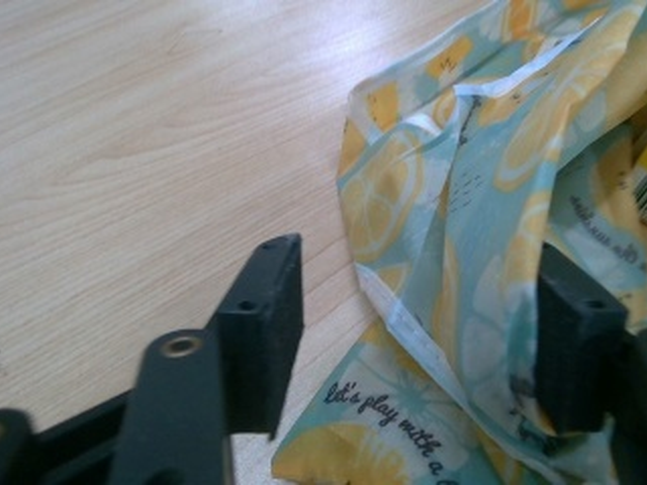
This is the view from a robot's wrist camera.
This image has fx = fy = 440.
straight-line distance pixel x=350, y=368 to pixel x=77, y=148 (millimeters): 161
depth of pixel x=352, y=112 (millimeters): 190
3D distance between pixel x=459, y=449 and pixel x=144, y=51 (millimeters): 242
